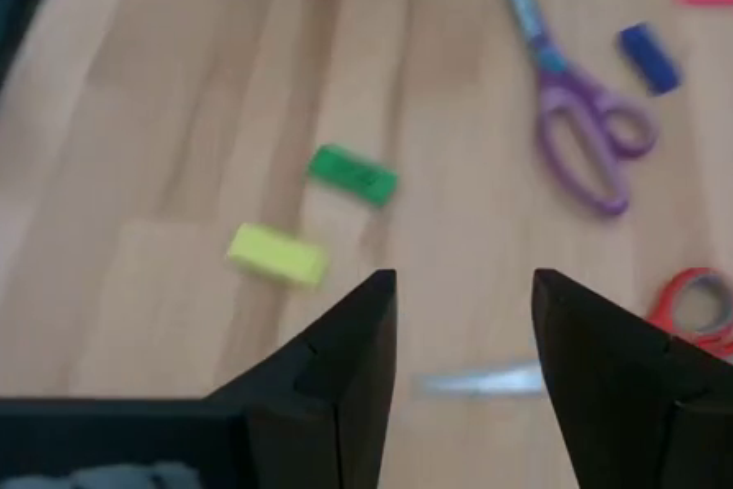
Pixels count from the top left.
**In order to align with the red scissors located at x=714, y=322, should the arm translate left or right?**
right

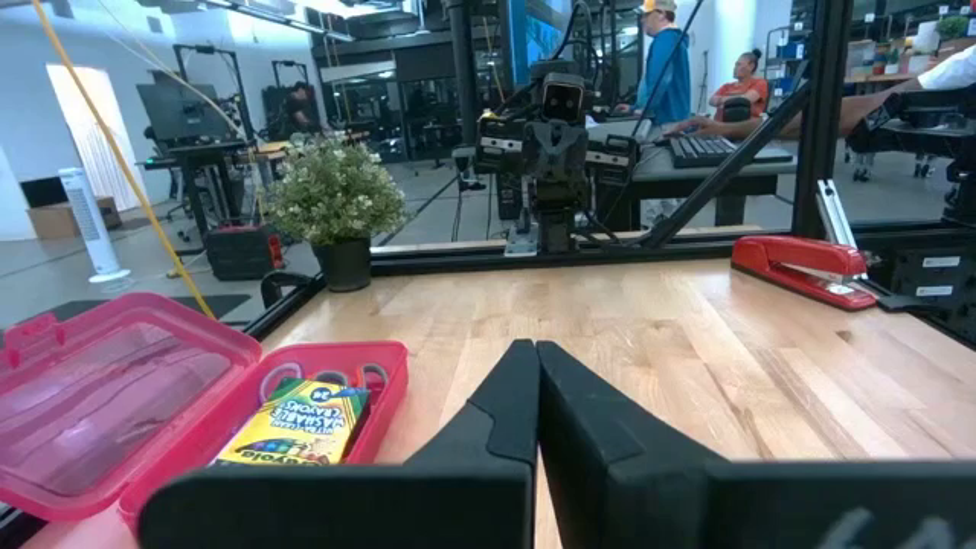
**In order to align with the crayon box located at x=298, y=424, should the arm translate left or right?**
left

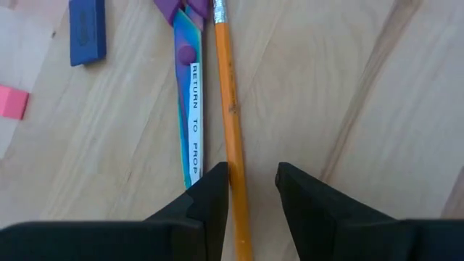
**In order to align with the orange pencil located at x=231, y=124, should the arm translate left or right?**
left

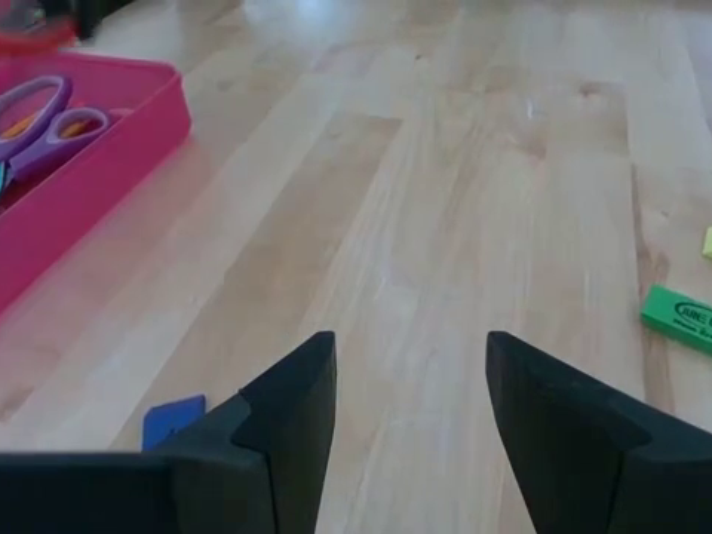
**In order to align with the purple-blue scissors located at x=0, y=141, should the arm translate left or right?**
left

